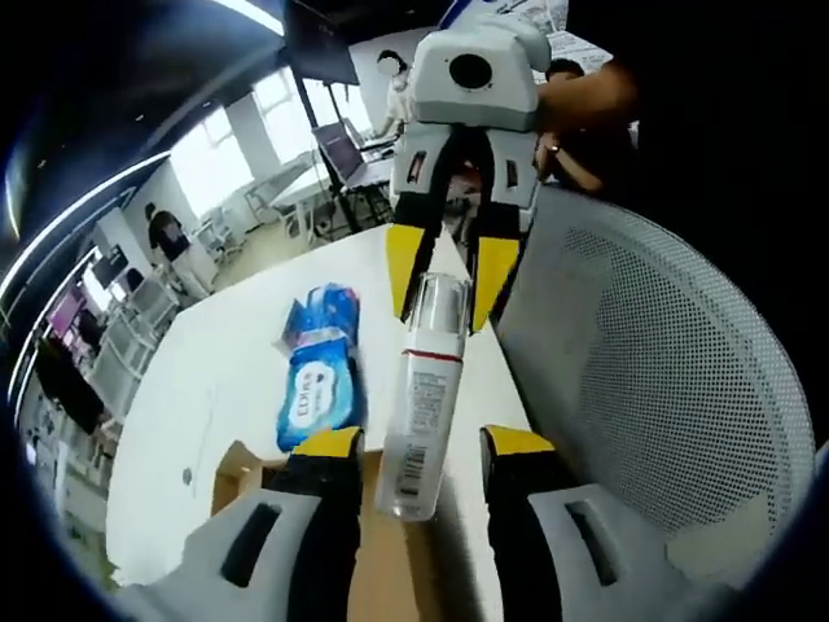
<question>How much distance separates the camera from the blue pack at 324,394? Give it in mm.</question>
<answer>340</answer>
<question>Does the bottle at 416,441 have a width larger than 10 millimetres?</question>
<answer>yes</answer>
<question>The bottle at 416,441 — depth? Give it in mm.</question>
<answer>104</answer>
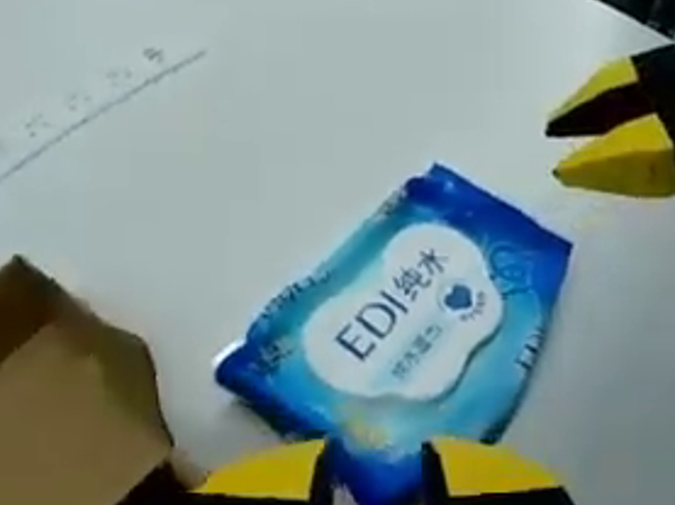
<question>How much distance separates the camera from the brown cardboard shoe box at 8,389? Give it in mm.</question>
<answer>192</answer>
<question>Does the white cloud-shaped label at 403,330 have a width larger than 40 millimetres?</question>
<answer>yes</answer>
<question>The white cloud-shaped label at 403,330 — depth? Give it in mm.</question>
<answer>238</answer>
